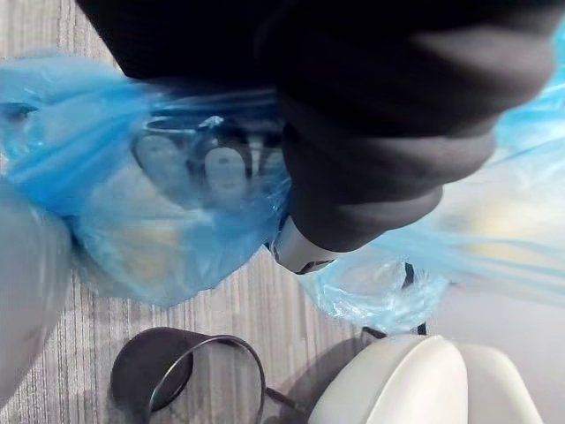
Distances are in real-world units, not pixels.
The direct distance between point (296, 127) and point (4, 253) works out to 0.177 meters.
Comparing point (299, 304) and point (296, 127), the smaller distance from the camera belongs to point (296, 127).
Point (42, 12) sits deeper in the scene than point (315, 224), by 0.398 meters.
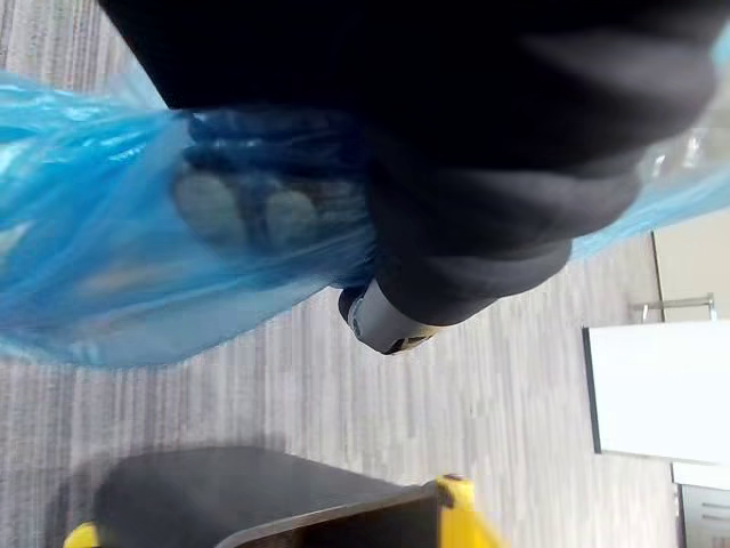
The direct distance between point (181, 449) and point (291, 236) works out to 0.619 meters.
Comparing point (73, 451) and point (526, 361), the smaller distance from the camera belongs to point (73, 451).
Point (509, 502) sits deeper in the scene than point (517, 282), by 1.179 meters.
